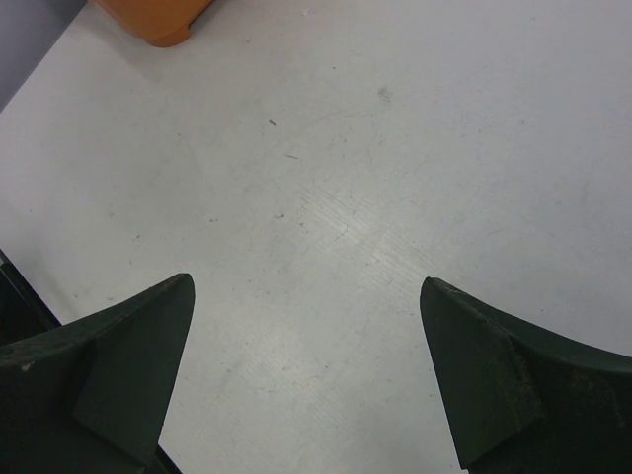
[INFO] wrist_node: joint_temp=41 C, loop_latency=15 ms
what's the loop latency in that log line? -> The loop latency is 15 ms.
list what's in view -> pale surface, gripper fingers, part of an orange object
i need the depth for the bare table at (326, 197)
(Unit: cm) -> The z-distance from the camera to the bare table at (326, 197) is 41.0 centimetres.
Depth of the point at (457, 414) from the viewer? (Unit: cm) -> The point at (457, 414) has a depth from the camera of 11.2 centimetres.
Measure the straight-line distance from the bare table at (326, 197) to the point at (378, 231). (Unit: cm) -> In the real scene, the bare table at (326, 197) and the point at (378, 231) are separated by 6.6 centimetres, point to point.
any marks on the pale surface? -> Yes, it has small dark marks, specks and faint scuffs.
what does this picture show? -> A mostly empty, pale grey surface seen between two dark gripper fingers, with part of an orange object at the top left edge.
